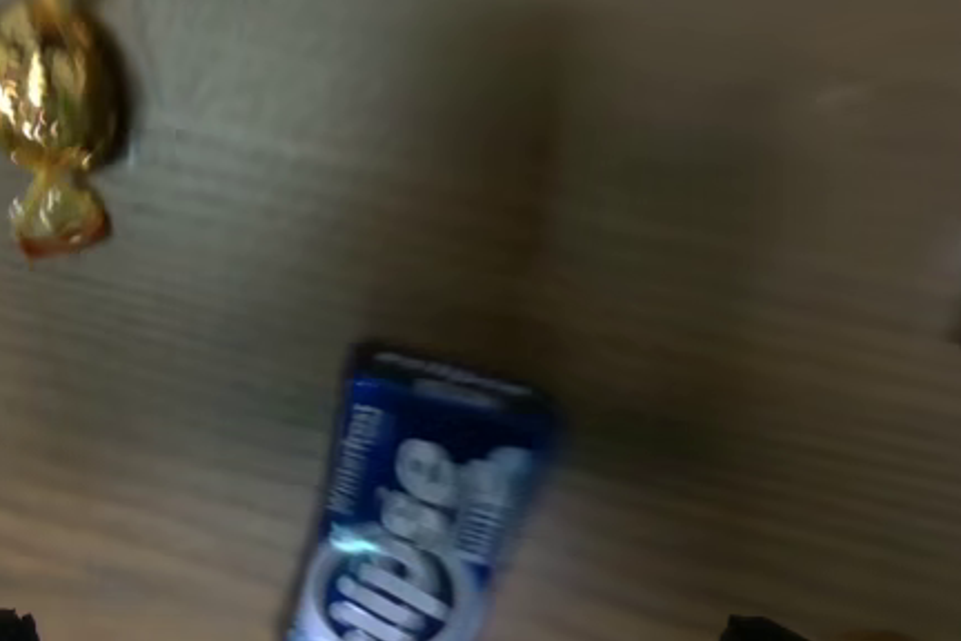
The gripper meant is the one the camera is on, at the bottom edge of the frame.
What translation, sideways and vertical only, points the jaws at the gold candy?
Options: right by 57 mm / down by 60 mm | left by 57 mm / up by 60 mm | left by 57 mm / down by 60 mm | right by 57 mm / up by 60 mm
left by 57 mm / up by 60 mm
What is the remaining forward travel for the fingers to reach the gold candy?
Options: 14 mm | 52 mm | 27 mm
52 mm
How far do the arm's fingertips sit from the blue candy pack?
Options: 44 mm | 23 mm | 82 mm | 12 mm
44 mm
